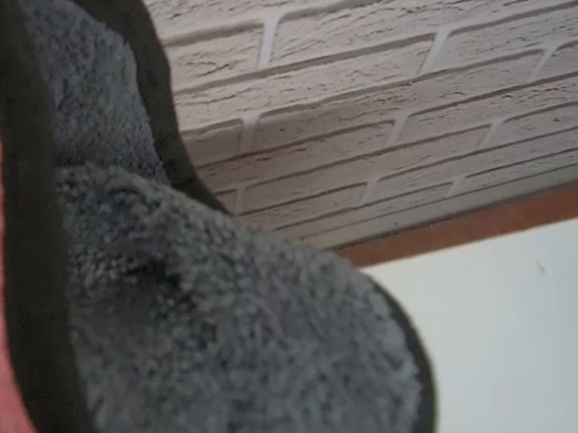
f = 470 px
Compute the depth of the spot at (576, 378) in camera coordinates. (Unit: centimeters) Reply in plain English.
18.6 centimetres.
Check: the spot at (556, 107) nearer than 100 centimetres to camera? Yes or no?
Yes.
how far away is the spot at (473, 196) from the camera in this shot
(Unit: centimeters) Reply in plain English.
Close to 71.1 centimetres.
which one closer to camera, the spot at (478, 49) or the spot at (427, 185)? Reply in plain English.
Going with the spot at (478, 49).
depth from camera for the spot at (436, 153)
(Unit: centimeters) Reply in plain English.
The camera is 60.2 centimetres from the spot at (436, 153).
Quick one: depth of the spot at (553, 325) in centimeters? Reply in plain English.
Depth: 19.9 centimetres.
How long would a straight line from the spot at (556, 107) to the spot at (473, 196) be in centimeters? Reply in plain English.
Close to 13.9 centimetres.
